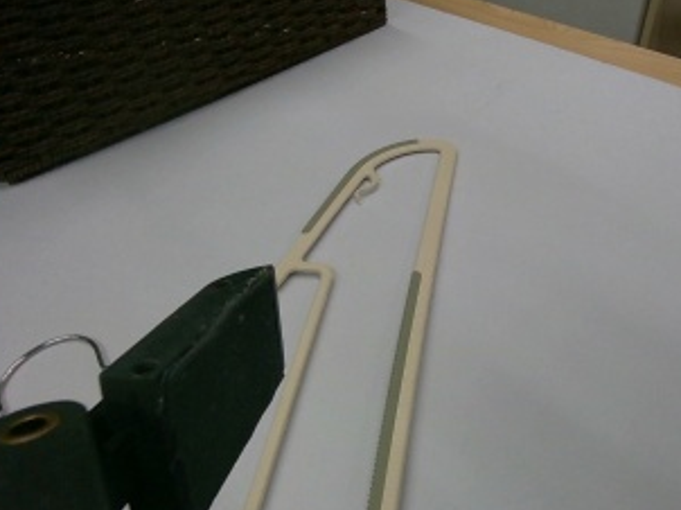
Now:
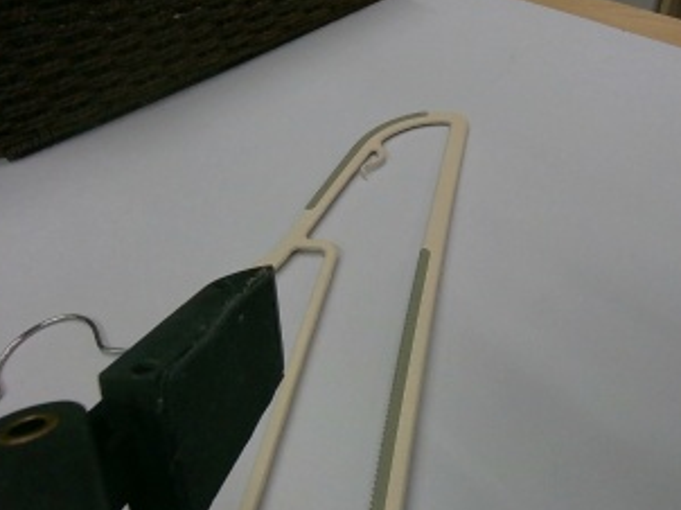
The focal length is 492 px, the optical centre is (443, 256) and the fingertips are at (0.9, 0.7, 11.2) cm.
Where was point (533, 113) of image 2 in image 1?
[519, 142]
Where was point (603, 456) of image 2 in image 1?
[595, 461]
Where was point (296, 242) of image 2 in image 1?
[293, 265]
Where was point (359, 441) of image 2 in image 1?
[355, 452]
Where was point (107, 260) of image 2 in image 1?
[107, 282]
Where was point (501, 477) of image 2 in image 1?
[494, 482]
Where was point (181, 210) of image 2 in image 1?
[179, 234]
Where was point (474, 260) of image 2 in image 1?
[464, 282]
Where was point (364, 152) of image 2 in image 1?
[357, 178]
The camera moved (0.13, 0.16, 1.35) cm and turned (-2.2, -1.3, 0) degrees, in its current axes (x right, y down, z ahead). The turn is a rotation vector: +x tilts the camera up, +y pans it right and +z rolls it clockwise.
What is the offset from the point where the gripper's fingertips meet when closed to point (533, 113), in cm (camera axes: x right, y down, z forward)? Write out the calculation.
Match in image 1: (519, 142)
Lens distortion: small
Without the rotation = (519, 142) rotated by (2.2, 1.3, 0) degrees = (531, 121)
Disparity in y = 121 - 113 = 8 px, too small to triangulate
Estimated depth ~ 35.0 cm
Right of the camera = (x - centre x) * depth / focal length = (533 - 443) * 35.0 / 492 = 6.4 cm
Down from the camera = (y - centre y) * depth / focal length = (113 - 256) * 35.0 / 492 = -10.2 cm
From the fingertips = (right, down, depth) - fingertips = (6.4, -10.2, 35.0) - (0.9, 0.7, 11.2) = (5.5, -10.9, 23.8) cm
Between the fingers? no
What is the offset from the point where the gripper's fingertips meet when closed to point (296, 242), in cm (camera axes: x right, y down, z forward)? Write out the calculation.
Match in image 1: (293, 265)
Lens distortion: small
Without the rotation = (293, 265) rotated by (2.2, 1.3, 0) degrees = (305, 246)
Disparity in x = 305 - 296 = 9 px, too small to triangulate
Estimated depth ~ 27.4 cm
Right of the camera = (x - centre x) * depth / focal length = (296 - 443) * 27.4 / 492 = -8.2 cm
Down from the camera = (y - centre y) * depth / focal length = (242 - 256) * 27.4 / 492 = -0.8 cm
From the fingertips = (right, down, depth) - fingertips = (-8.2, -0.8, 27.4) - (0.9, 0.7, 11.2) = (-9.1, -1.5, 16.2) cm
Between the fingers? no
